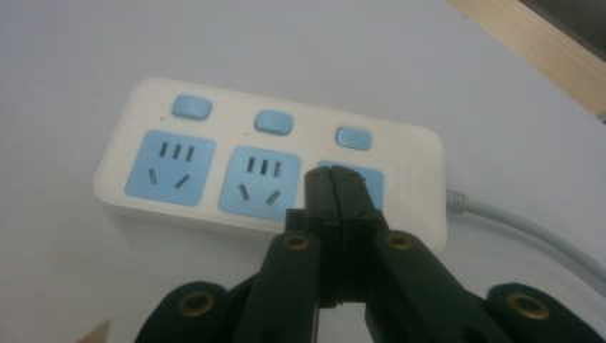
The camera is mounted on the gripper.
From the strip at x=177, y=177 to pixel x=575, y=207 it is 10 inches.
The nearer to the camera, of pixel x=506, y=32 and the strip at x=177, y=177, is the strip at x=177, y=177.
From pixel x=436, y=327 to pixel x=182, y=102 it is 6 inches.
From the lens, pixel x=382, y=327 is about 3 inches away.
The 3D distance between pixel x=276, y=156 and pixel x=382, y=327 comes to 4 inches.
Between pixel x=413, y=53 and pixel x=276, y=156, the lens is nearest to pixel x=276, y=156.
